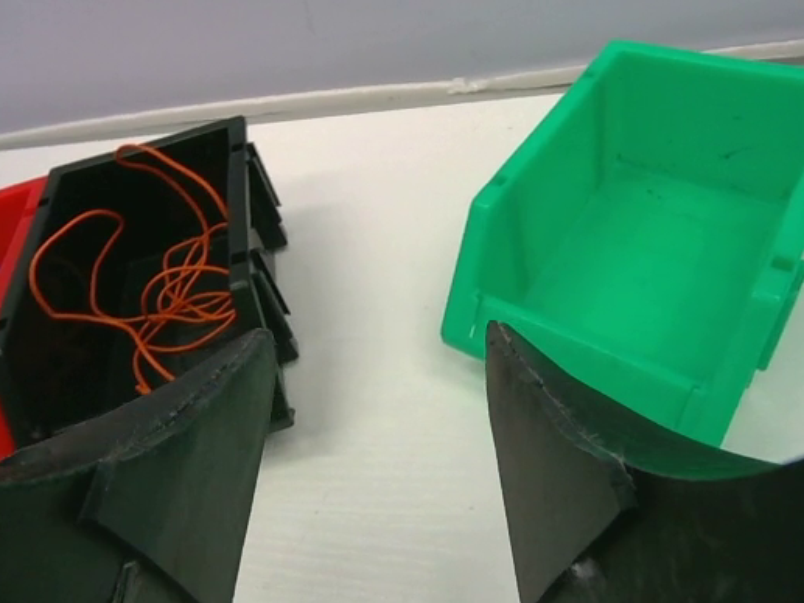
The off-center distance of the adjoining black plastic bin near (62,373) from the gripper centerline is 15.8 centimeters left.
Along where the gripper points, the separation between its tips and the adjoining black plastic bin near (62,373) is 6.8 centimeters.
